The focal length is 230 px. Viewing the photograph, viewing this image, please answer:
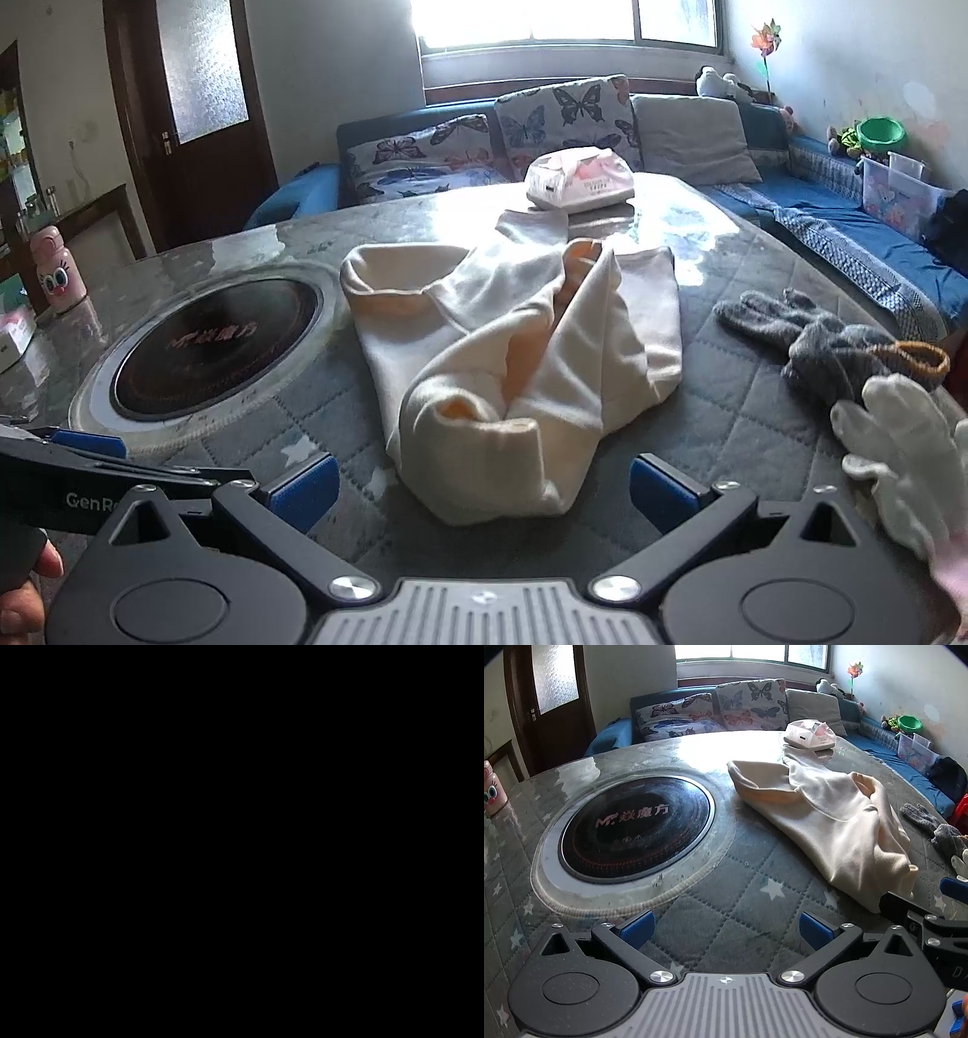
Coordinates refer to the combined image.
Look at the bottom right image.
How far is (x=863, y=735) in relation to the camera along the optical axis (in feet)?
5.906

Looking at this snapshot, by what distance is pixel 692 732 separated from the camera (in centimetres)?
141.1

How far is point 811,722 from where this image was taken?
1.494 feet

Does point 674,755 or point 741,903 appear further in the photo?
point 674,755

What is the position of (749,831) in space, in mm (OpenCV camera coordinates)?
(25, -31, 267)

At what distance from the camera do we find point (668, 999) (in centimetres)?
5.1

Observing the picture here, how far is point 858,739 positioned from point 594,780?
2234 mm

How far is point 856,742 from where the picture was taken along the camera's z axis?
5.230ft

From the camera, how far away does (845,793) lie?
0.284m

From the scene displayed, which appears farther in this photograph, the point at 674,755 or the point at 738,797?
the point at 674,755

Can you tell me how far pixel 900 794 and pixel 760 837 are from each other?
0.359m

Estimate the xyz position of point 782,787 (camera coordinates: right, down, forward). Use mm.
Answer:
(84, -109, 331)

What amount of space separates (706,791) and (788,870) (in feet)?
0.602

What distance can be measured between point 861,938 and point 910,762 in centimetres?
216.1

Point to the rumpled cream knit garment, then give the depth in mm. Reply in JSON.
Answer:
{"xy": [832, 823], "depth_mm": 254}

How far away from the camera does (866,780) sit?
0.945 feet

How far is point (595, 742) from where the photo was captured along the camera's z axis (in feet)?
3.315
